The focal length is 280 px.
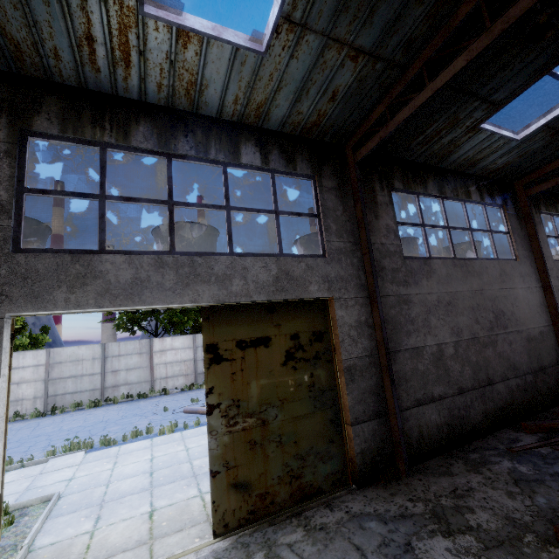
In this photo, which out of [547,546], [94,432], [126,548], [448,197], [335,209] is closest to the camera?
[547,546]

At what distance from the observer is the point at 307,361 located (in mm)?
5938

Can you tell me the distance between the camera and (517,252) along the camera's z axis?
9828mm

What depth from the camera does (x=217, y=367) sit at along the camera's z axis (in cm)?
518

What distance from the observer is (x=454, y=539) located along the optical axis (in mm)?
4121

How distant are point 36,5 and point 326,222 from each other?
5.80 meters

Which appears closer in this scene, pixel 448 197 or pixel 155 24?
pixel 155 24

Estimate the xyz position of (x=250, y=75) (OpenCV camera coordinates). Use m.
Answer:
(-0.55, -3.83, 5.25)

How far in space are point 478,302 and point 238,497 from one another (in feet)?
26.7

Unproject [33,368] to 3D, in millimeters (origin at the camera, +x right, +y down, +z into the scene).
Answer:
(-14790, 5333, 16812)

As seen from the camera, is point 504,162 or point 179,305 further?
point 504,162

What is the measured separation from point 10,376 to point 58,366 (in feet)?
55.6

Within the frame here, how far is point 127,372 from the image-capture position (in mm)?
18750

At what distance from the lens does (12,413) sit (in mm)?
16031

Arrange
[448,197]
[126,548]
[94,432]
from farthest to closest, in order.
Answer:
[94,432]
[448,197]
[126,548]

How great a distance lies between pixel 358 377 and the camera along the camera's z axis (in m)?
6.12

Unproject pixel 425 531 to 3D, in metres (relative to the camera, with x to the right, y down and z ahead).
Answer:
(2.27, 3.90, 4.33)

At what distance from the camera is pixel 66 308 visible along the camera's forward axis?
4.26m

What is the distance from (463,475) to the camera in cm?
570

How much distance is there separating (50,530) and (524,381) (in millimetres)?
12441

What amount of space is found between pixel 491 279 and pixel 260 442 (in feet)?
27.9

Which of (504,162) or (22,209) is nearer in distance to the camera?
(22,209)

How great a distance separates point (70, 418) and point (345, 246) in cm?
1678
